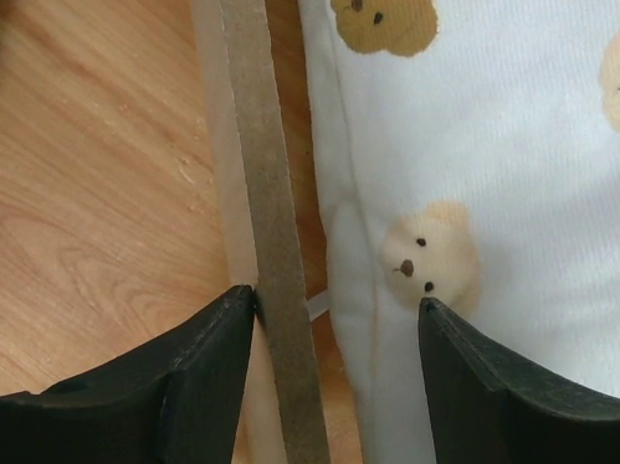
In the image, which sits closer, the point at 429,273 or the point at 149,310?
the point at 429,273

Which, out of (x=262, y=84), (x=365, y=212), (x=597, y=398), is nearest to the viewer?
(x=597, y=398)

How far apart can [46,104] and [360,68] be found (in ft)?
0.61

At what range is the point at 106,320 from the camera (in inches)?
10.23

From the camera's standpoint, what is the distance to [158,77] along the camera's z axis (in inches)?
10.76

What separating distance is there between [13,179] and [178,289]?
3.90 inches

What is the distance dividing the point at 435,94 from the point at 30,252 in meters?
0.21

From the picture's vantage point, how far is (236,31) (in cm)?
13.1

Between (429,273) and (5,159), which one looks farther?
(5,159)

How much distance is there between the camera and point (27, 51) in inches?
10.17

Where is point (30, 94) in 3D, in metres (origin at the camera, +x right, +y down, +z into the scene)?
(-0.143, -0.070, 0.257)

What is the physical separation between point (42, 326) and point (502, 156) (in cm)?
23.4

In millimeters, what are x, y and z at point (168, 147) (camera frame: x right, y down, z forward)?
(-78, -47, 272)

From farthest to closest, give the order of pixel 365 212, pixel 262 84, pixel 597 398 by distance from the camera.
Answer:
pixel 365 212
pixel 262 84
pixel 597 398

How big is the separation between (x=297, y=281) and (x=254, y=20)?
0.07m

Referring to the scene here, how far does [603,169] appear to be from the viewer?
144 mm

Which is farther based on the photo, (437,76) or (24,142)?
(24,142)

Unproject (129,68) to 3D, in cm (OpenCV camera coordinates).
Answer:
(-9.7, -8.8, 27.0)

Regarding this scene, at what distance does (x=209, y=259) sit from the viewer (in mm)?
275

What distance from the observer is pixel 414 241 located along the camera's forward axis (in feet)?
0.50

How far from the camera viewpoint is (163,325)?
26.7 cm

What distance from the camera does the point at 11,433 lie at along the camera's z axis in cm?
4.6
